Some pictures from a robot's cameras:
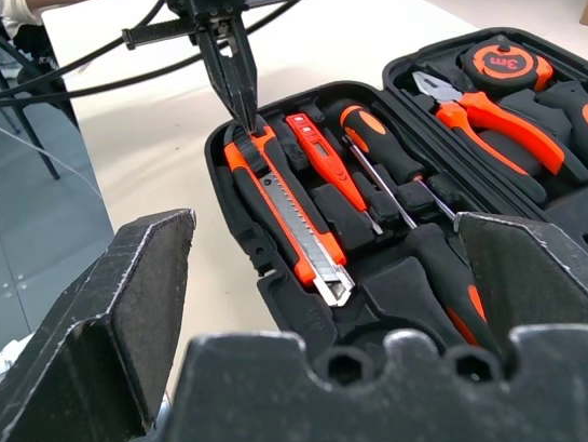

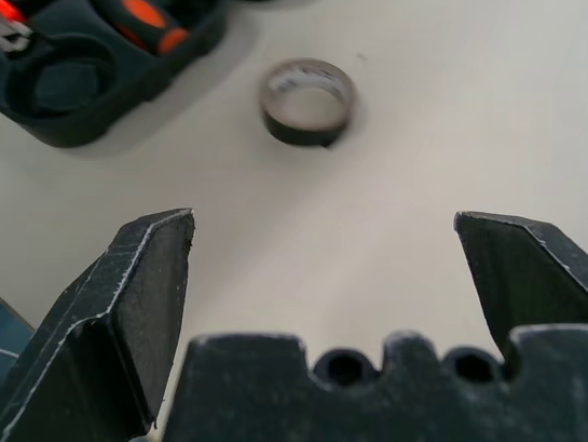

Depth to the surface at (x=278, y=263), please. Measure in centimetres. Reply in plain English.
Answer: Roughly 21.7cm.
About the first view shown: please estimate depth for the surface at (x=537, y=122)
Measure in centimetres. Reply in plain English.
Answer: Looks like 28.2cm.
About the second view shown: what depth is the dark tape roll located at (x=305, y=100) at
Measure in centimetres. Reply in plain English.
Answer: About 24.8cm from the camera.
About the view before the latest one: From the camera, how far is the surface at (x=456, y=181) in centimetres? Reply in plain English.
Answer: The depth is 26.3cm.
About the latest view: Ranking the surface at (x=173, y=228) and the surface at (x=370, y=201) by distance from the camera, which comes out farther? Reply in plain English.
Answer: The surface at (x=370, y=201) is the farther one.
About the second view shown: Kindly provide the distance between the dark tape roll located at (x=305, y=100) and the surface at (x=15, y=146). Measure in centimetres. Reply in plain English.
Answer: Straight line: 16.6cm.
